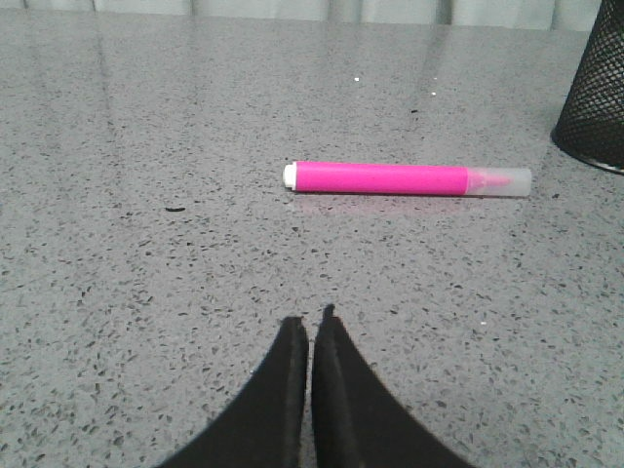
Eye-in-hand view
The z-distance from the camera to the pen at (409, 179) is 25 cm.
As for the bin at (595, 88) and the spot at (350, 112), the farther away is the spot at (350, 112).
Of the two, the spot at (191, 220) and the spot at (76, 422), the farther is the spot at (191, 220).
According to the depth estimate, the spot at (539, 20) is 60 cm from the camera.
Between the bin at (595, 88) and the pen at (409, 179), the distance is 15 cm.
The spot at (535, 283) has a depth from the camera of 21 cm.
